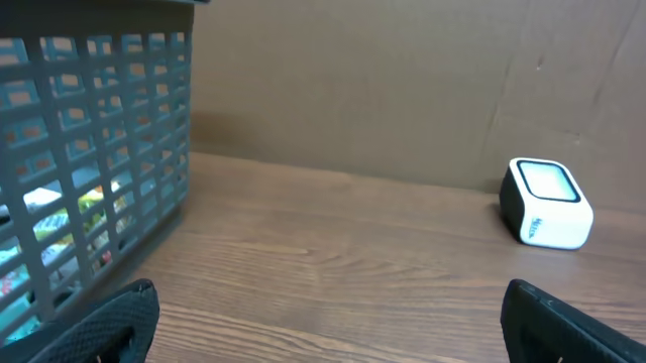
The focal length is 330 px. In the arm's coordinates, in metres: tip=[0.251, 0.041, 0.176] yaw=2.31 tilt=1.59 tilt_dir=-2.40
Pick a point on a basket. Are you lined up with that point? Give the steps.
Basket: at (111, 131)
Where the gripper would land if lowered vertically: below the picture
Error right in the picture ≈ -0.177 m
Error up in the picture ≈ 0.191 m
Picture right, in the arm's axes = (cos(yaw), sin(yaw)) = (cos(2.31), sin(2.31)) = (-0.674, 0.739)
Picture up, in the arm's axes = (-sin(yaw), cos(yaw)) = (-0.739, -0.674)
Move = error right × picture right + error up × picture up = -0.177 × (-0.674, 0.739) + 0.191 × (-0.739, -0.674) = (-0.022, -0.260) m
New position = tip + move = (0.251, 0.041) + (-0.022, -0.260) = (0.229, -0.219) m
Length of the move = √((-0.022)² + (-0.260)²) = 0.261 m
Lined up (within 0.02 m)? 0.261 ≥ 0.02, so no
